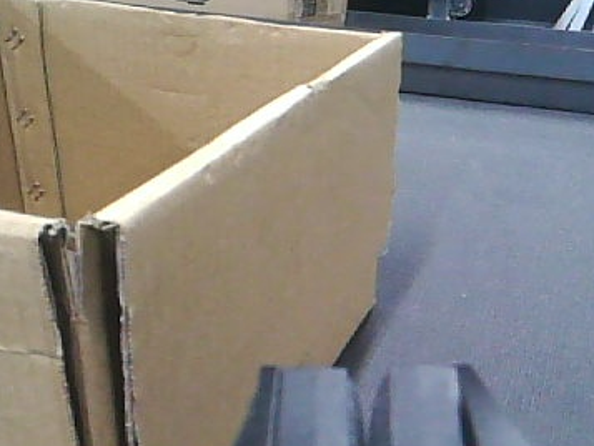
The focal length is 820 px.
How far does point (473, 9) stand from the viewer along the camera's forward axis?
5.488ft

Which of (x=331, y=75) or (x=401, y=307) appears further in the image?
(x=401, y=307)

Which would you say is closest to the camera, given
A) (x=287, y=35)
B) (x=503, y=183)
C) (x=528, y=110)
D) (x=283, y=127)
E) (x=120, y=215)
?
(x=120, y=215)

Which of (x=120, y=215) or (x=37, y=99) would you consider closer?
(x=120, y=215)

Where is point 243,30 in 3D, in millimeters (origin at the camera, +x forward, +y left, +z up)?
(523, 34, 122)

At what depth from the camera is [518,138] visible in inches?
34.76

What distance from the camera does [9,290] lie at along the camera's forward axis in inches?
10.03

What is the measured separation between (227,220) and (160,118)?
0.28 meters

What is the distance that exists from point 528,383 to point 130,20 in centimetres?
34.5

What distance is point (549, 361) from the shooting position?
509mm

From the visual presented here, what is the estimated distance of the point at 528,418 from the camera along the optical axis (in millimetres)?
459

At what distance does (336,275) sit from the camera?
1.506 ft

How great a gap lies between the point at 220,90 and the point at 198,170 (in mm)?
271

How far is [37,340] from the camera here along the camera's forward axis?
260mm

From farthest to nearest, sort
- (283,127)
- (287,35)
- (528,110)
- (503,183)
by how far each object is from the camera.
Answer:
(528,110)
(503,183)
(287,35)
(283,127)

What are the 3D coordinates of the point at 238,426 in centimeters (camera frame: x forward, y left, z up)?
(34.6, 2.4, -8.4)

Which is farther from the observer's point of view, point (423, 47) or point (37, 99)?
point (423, 47)

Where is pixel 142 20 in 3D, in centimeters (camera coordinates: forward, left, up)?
(54.8, 10.1, 13.3)

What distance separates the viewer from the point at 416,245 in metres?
0.66

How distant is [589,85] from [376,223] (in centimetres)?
55.1

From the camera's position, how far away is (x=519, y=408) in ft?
1.53

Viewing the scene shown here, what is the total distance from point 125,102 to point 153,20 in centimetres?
6.7

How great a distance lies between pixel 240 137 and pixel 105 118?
12.08 inches
